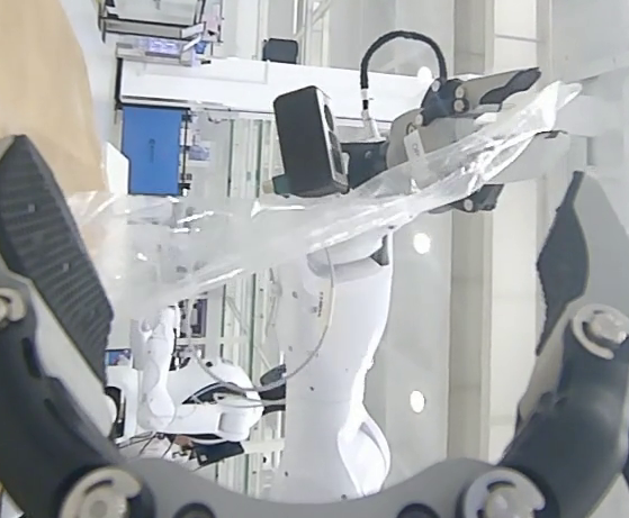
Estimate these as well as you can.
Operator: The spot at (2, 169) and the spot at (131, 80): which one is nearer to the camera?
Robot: spot at (2, 169)
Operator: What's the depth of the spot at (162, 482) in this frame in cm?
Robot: 6.8
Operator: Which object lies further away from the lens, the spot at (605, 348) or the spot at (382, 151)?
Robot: spot at (382, 151)
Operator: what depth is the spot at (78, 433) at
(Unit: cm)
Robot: 7.6
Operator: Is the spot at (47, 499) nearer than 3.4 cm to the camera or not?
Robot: no
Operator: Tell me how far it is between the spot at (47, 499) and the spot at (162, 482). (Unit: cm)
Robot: 1.5
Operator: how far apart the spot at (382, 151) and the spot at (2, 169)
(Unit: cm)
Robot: 32.4
